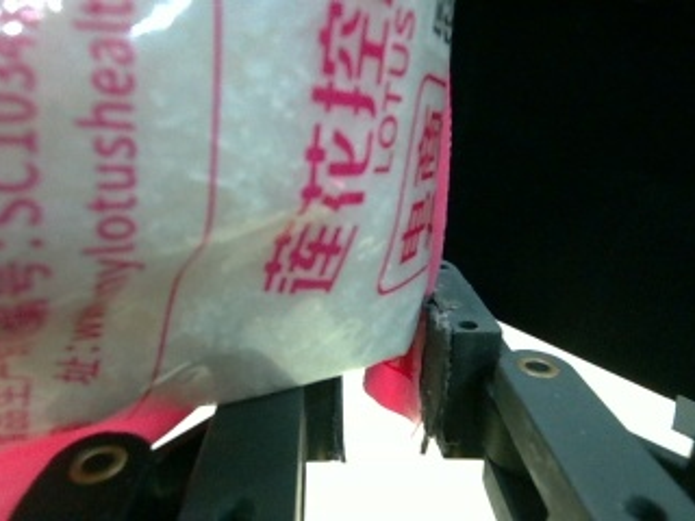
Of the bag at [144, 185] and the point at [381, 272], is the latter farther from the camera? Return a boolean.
True
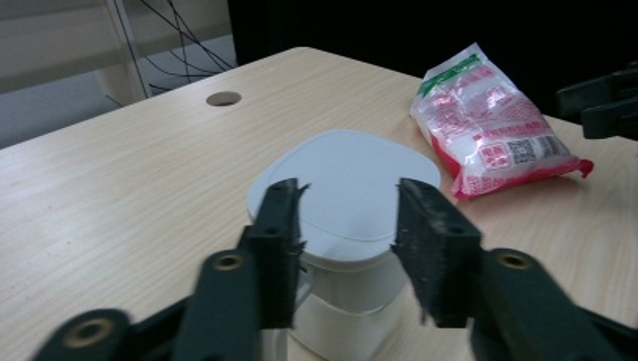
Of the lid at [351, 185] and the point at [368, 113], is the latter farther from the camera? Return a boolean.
True
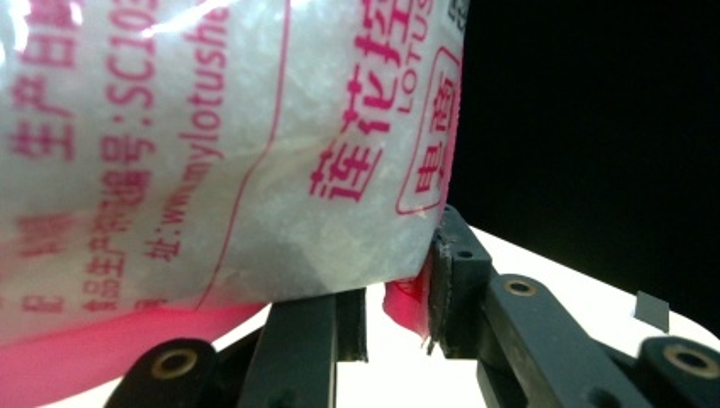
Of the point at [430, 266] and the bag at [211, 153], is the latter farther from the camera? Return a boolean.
False
